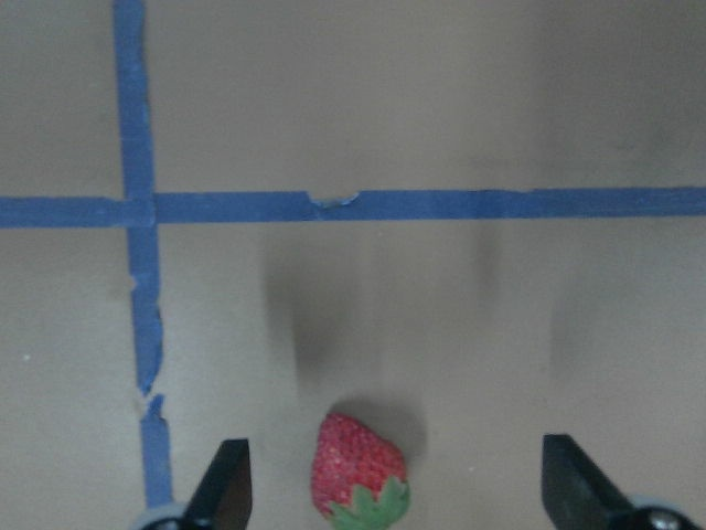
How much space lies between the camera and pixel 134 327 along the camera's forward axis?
173 millimetres

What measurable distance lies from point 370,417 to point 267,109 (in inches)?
4.40

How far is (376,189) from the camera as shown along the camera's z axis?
17.0 centimetres

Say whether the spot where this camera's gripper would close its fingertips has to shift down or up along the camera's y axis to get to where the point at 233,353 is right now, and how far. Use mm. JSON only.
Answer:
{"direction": "up", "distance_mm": 28}

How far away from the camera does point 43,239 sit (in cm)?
16.6

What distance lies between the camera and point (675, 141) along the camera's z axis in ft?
0.57

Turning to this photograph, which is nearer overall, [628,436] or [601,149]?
[601,149]

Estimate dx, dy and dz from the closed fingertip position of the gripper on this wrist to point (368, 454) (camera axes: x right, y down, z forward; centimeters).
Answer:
(-0.7, 0.3, 0.5)

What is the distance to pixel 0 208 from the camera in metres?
0.16

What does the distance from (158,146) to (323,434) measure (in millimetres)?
110

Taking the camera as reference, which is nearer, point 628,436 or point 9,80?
point 9,80

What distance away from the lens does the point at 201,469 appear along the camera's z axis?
0.18 meters

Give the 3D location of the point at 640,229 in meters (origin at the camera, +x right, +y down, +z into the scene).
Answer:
(0.100, -0.013, 0.178)

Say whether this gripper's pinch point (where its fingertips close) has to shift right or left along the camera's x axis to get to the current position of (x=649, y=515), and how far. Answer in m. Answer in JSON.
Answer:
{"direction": "right", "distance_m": 0.048}

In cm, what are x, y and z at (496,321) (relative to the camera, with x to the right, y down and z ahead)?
(5.0, 1.9, 18.1)

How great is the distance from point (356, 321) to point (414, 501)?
2.92 inches

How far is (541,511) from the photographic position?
0.644ft

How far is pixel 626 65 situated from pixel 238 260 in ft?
0.47

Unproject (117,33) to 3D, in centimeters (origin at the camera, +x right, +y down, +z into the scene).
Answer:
(-7.2, -7.1, 15.6)

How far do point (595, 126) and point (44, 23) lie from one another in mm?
177

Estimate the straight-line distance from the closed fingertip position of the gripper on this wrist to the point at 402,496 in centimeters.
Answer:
1.6

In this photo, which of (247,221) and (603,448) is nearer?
(247,221)

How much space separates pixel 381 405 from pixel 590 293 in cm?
8.5

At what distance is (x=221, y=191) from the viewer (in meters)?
0.17

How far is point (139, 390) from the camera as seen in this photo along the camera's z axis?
0.580 feet
